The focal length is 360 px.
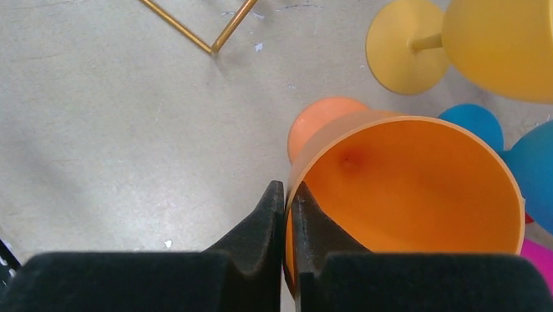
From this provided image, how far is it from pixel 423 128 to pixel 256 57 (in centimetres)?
16.3

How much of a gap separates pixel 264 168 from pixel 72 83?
0.148 meters

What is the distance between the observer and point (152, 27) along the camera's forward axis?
25.4 centimetres

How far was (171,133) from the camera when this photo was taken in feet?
0.884

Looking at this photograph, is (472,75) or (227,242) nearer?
(227,242)

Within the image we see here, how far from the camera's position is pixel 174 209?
0.280 metres

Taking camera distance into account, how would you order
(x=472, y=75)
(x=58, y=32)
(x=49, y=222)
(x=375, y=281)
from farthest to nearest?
(x=49, y=222) > (x=58, y=32) > (x=472, y=75) > (x=375, y=281)

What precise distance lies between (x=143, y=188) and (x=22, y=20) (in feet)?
0.448

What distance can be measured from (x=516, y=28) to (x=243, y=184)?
20.4 centimetres

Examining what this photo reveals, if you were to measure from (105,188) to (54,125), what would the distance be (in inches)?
2.18

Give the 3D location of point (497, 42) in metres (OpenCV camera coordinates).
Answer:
(0.091, -0.047, 0.144)

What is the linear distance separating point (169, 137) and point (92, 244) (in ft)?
0.329

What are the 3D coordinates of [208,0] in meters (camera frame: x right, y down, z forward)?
(-0.048, -0.110, 0.256)

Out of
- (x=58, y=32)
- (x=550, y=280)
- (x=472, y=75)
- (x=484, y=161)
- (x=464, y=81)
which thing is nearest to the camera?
(x=484, y=161)

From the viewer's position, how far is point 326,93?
0.279 meters

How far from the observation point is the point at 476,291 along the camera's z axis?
32 mm

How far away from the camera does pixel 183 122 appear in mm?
269

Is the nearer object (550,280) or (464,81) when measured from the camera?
(550,280)

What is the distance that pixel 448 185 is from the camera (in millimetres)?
145

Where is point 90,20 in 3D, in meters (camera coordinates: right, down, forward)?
(-0.126, -0.092, 0.249)

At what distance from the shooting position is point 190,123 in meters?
0.270

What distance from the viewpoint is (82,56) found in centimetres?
25.2

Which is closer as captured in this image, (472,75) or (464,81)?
(472,75)
